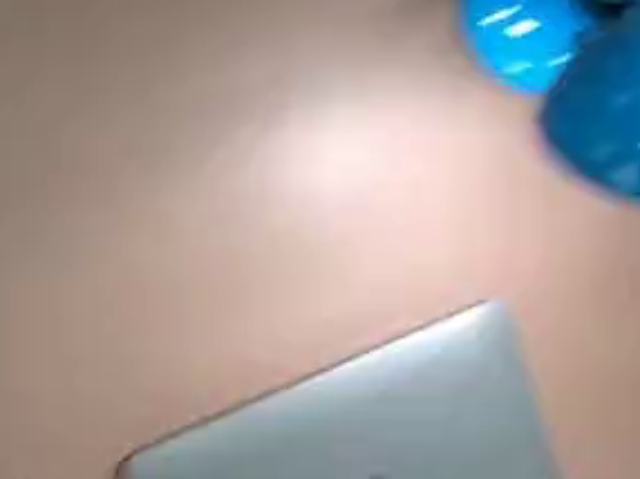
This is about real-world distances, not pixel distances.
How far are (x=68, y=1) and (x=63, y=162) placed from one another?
0.11 meters

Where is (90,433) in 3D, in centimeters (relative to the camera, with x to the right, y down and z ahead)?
(-15.6, 13.2, 59.9)

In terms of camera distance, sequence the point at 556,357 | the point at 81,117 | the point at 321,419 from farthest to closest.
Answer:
the point at 556,357, the point at 321,419, the point at 81,117

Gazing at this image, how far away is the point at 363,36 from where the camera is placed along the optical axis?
2.046 ft

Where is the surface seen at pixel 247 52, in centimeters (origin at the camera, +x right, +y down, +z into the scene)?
(-5.0, -13.0, 60.3)

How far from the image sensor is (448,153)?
0.65 m

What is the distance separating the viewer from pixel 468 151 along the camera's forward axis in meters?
0.65

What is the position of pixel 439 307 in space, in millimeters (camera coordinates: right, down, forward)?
(91, 51, 658)

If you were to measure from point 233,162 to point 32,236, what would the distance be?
0.14 meters

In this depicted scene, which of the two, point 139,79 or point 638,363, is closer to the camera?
point 139,79

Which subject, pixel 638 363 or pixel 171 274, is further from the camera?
pixel 638 363

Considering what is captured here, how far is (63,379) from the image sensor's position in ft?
1.94

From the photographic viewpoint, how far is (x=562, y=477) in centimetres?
69.1

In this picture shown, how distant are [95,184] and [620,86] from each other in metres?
0.36

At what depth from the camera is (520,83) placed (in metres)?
0.66

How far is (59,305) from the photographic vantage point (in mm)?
586

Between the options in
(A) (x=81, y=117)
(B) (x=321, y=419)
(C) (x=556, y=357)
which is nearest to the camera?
(A) (x=81, y=117)

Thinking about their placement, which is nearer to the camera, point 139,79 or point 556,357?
point 139,79

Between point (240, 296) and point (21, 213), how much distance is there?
158 millimetres

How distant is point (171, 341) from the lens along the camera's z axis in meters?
0.61

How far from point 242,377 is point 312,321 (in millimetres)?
64

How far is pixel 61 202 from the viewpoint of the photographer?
58.0cm

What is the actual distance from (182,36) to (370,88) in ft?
0.45
